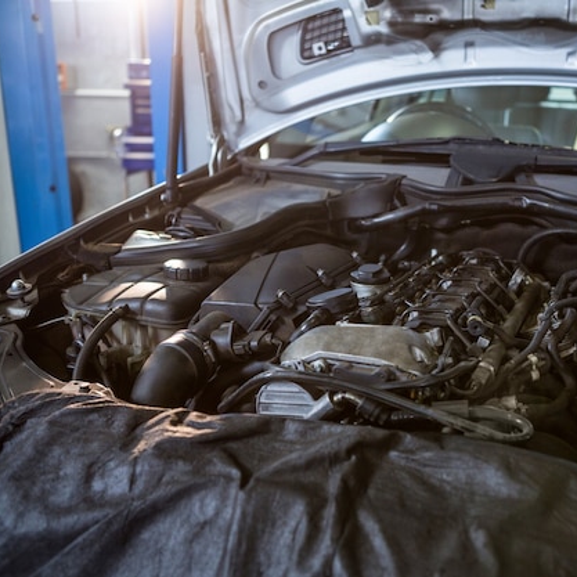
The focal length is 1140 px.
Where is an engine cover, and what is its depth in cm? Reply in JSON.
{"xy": [363, 352], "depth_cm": 166.4}
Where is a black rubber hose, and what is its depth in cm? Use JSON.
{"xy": [559, 212], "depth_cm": 208.8}
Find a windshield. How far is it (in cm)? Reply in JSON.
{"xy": [552, 123], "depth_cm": 263.2}
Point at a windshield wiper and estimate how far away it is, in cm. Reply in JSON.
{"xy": [451, 148], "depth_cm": 236.9}
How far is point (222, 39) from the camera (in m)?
2.445
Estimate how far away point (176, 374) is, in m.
1.704
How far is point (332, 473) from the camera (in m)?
1.449
